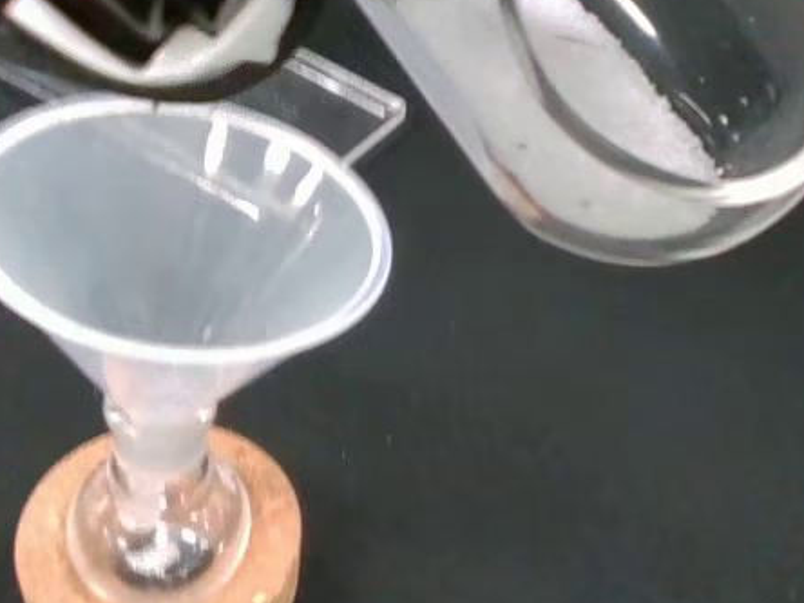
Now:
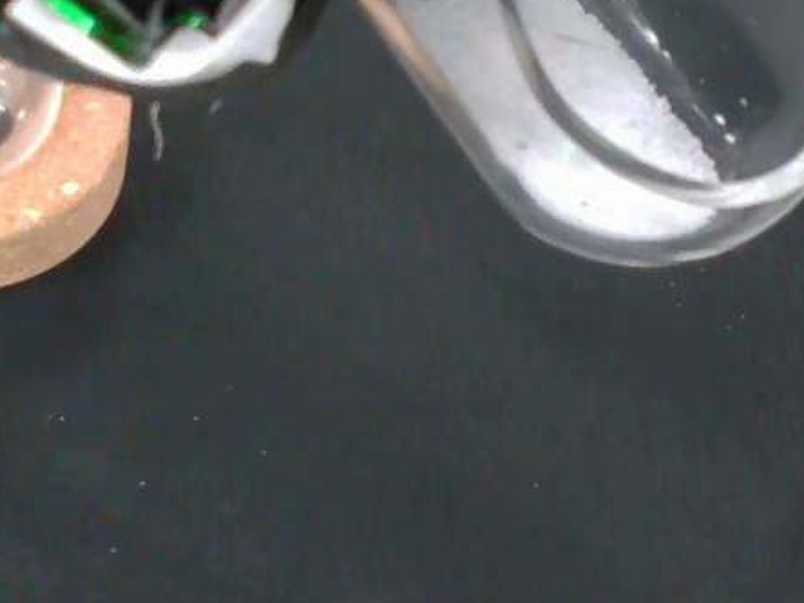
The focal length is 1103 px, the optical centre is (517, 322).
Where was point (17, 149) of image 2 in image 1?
[219, 580]
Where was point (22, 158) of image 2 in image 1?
[223, 587]
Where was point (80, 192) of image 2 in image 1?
out of view
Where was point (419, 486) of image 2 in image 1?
out of view
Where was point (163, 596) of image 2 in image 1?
out of view
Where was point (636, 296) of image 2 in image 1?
out of view
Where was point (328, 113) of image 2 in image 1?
[452, 515]
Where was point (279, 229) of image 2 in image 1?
out of view
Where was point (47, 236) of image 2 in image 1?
out of view
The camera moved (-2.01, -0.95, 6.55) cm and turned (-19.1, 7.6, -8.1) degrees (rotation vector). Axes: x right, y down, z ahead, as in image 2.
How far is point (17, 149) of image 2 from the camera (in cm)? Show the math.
Same point in image 1: (219, 580)
Lens distortion: small
Without the rotation = (219, 580) rotated by (19.1, -7.6, 8.1) degrees = (52, 155)
Disparity in x = 52 − 17 = 35 px
Pixels from centre = 52 − 517 = -465 px
Depth = (focal length × move right − pixels from centre × move ahead) ÷ disparity = (1103 × (-2.01) − (-465) × 6.55) ÷ 35 = (-2217.03 − (-3045.75)) ÷ 35 = 828.72 ÷ 35 = 23.7 cm
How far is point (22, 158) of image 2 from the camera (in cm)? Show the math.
Same point in image 1: (223, 587)
Lens distortion: small
Without the rotation = (223, 587) rotated by (19.1, -7.6, 8.1) degrees = (56, 162)
Disparity in x = 56 − 22 = 34 px
Pixels from centre = 56 − 517 = -461 px
Depth = (focal length × move right − pixels from centre × move ahead) ÷ disparity = (1103 × (-2.01) − (-461) × 6.55) ÷ 34 = (-2217.03 − (-3019.55)) ÷ 34 = 802.52 ÷ 34 = 23.6 cm
